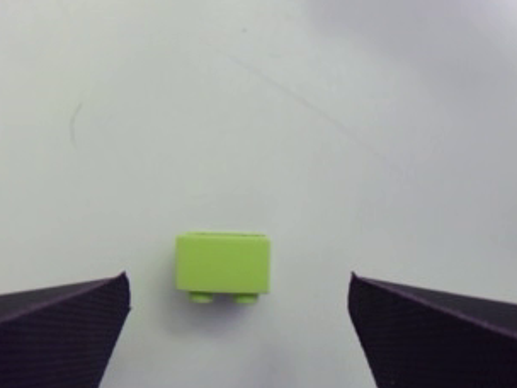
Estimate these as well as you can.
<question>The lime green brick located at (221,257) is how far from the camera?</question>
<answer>about 0.13 m</answer>
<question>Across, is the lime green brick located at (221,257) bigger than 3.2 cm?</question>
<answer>no</answer>
